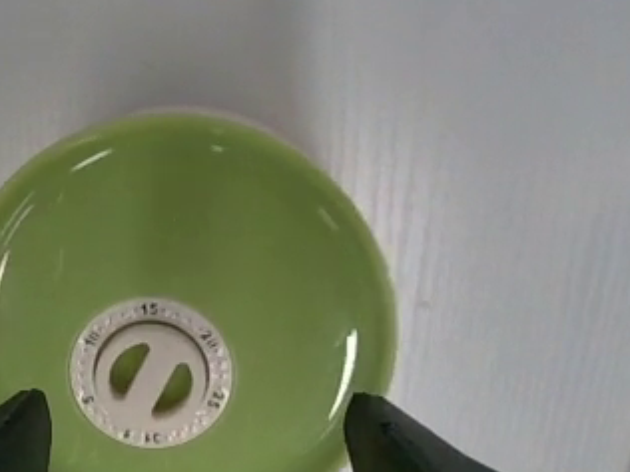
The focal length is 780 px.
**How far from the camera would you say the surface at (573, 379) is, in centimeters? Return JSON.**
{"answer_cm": 28.4}

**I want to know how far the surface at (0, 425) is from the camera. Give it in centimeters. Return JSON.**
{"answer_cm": 11.5}

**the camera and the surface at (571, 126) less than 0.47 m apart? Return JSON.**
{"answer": true}

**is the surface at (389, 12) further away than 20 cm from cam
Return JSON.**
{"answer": true}

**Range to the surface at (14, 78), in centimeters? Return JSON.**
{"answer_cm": 24.4}

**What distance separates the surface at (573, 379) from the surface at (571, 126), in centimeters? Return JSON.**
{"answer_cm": 8.8}

